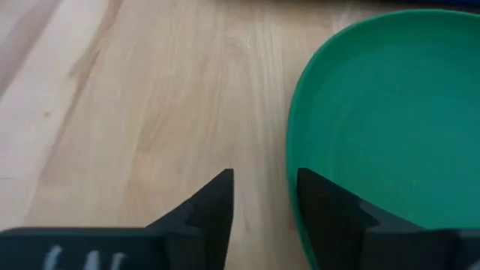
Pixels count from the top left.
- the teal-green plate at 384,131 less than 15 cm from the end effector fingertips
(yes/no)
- yes
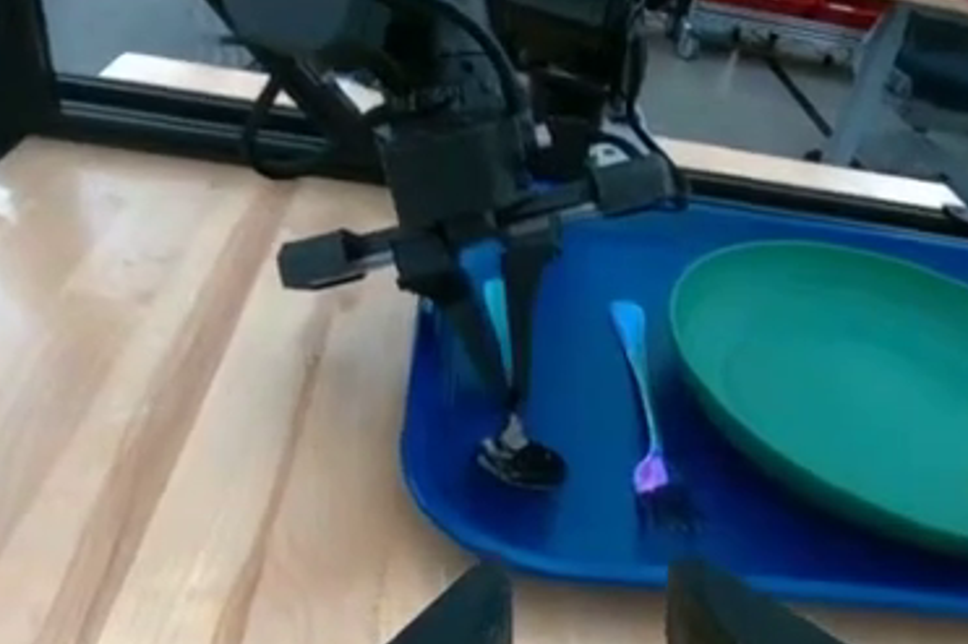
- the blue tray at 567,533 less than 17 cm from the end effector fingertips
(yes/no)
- no
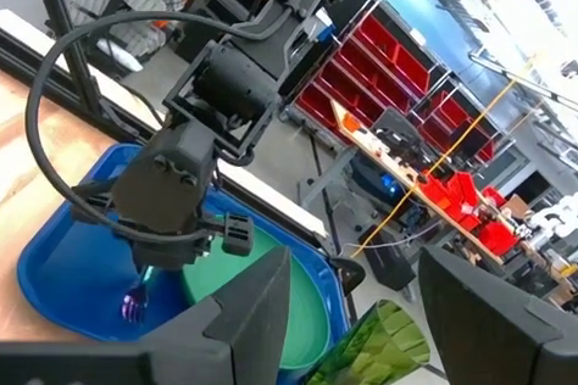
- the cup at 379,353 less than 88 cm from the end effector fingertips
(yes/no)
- yes
